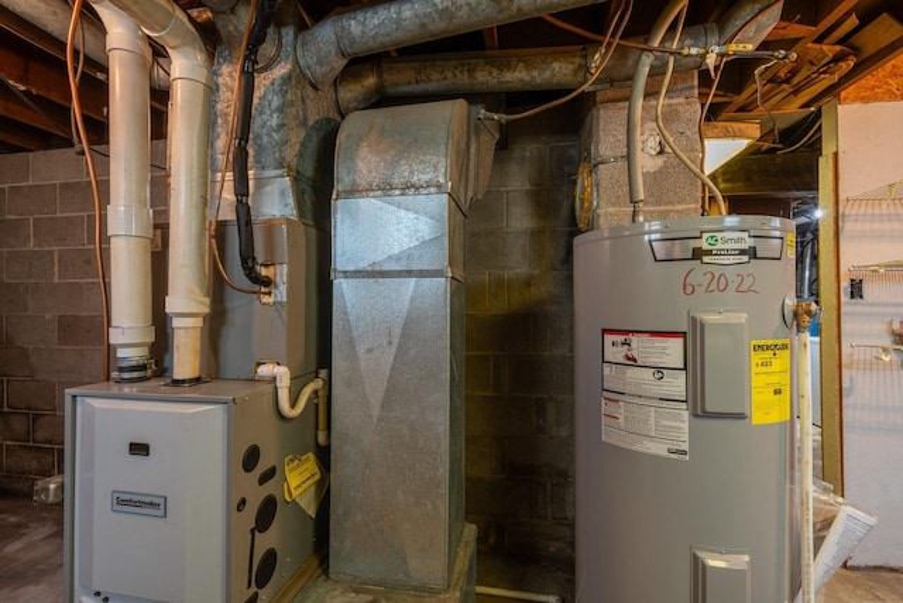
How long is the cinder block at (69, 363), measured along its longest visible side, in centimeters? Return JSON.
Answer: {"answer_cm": 37.9}
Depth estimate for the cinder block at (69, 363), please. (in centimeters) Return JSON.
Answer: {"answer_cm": 266.3}
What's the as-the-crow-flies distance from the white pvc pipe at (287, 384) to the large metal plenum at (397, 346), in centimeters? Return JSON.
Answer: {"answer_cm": 33.7}
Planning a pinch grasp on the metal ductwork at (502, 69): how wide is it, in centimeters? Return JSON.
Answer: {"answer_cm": 13.7}
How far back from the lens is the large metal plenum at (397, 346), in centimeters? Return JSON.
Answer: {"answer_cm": 151.9}
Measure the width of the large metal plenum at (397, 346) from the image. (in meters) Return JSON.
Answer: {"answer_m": 0.388}
